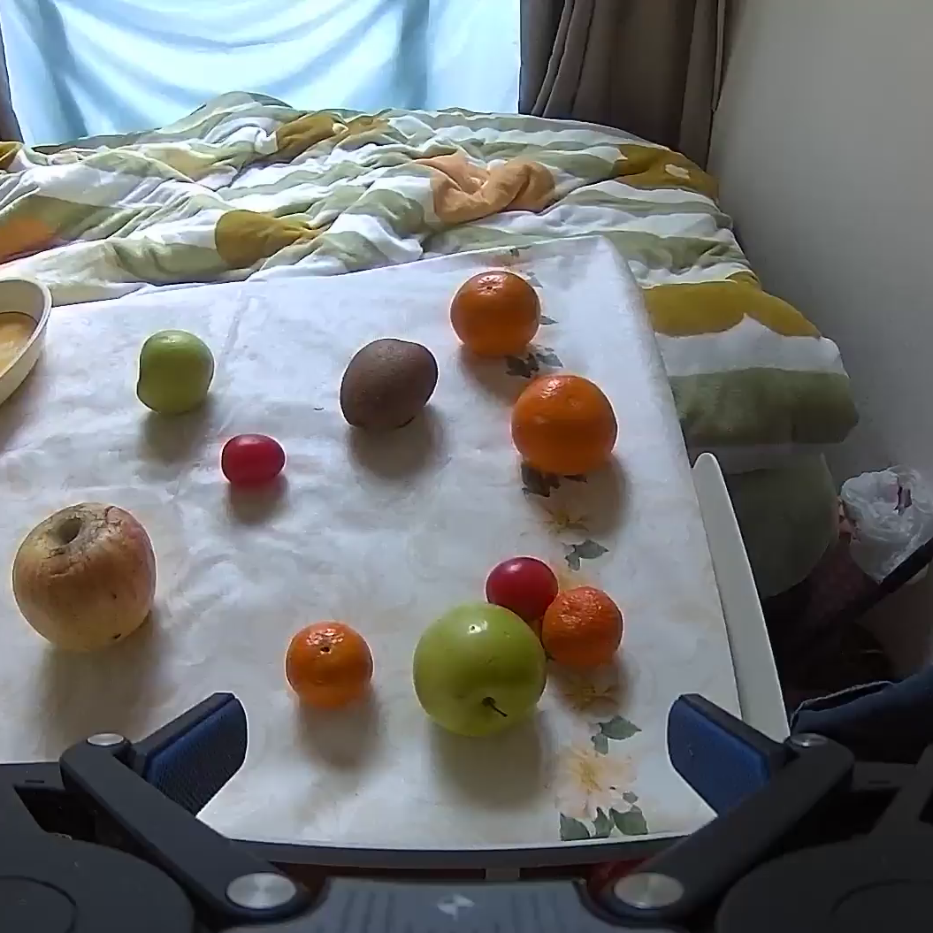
The distance between the lens and the kiwi is 14 in.
From the image, the width of the green apple at pixel (479,668) is estimated at 2 in.
The large yellow apple at pixel (83,576) lies at roughly 10 in from the camera.
From the lens, the floral-cloth table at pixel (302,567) is about 13 in away.
Of the two, the small orange and the rumpled striped quilt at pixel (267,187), the one nearest the camera is the small orange.
